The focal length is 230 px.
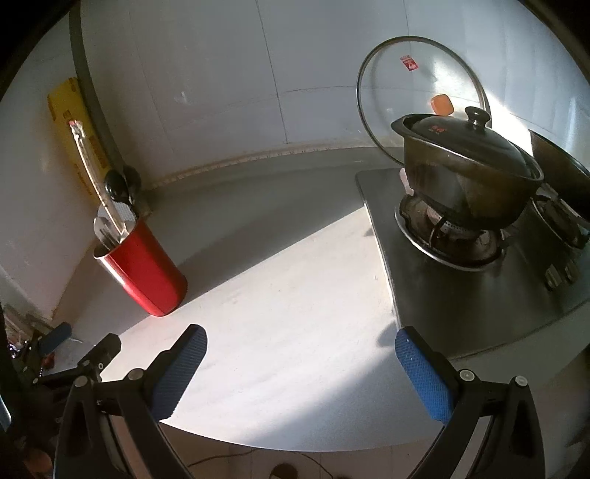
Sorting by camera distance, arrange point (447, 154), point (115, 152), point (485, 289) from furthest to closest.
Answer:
point (115, 152), point (485, 289), point (447, 154)

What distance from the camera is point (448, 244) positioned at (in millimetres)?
276

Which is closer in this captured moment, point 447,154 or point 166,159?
point 447,154

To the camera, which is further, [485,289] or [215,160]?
[215,160]

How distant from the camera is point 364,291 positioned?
0.283 m

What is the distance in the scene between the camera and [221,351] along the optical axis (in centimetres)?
25.9

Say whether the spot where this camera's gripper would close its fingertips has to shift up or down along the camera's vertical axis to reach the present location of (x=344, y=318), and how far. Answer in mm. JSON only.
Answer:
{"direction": "down", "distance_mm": 38}

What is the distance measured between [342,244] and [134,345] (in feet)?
1.228

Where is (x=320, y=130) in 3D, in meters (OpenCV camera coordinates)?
(0.052, -0.287, 0.458)

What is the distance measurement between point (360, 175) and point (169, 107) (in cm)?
49.1

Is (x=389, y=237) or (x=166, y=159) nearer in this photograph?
(x=389, y=237)

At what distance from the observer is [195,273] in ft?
1.173

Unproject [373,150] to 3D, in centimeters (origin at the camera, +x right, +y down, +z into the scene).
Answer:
(18.1, -25.5, 48.0)

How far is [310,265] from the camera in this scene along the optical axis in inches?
12.85

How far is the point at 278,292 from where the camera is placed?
0.995ft

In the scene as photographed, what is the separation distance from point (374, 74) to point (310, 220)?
353mm

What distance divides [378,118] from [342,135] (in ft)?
0.317

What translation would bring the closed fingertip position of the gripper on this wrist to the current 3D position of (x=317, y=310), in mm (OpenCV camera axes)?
(23, 30, 148)

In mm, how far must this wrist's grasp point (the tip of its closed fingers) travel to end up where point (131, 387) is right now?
97

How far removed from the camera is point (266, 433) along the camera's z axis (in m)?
0.185

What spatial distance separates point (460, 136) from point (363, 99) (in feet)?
1.000

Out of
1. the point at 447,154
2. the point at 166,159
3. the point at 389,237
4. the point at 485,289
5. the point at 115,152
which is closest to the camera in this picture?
the point at 447,154

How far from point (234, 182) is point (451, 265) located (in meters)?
0.511

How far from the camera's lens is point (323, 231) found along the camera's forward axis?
0.368 m

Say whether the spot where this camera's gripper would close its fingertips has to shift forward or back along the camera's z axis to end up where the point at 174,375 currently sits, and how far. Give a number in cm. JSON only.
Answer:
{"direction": "back", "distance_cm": 5.6}

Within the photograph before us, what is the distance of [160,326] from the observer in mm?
295

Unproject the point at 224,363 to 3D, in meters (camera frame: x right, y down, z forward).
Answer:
(-0.091, 0.131, 0.247)
